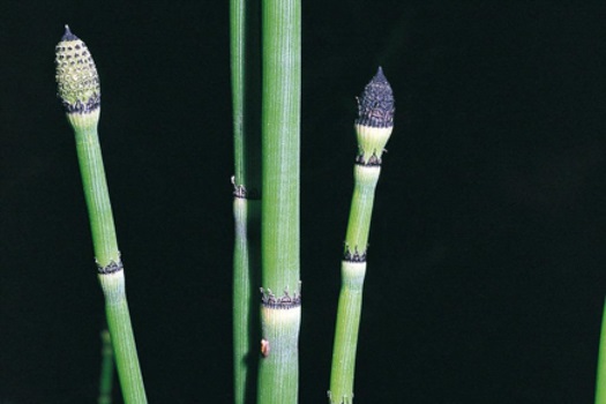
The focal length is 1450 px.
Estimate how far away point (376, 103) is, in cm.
33.3
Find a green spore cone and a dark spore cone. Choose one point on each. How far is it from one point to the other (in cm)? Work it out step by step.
Green spore cone: at (76, 75), depth: about 33.2 cm
Dark spore cone: at (376, 103), depth: about 33.3 cm
Offset in the image plane: about 6.9 cm
Depth offset = 33.3 - 33.2 = 0.1 cm
Straight-line distance = sqrt(offset in the image plane^2 + depth offset^2) = sqrt(6.9^2 + 0.1^2) = 6.9 cm
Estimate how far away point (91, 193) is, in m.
0.34
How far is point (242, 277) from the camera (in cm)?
36.3
